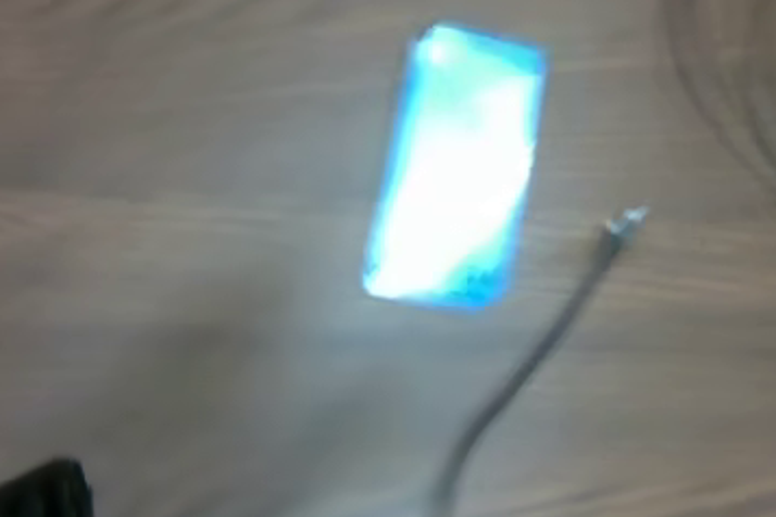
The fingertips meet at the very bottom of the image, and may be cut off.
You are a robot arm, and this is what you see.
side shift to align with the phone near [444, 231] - 0.2 inches right
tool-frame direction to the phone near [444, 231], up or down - down
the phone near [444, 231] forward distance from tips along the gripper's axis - 12.2 inches
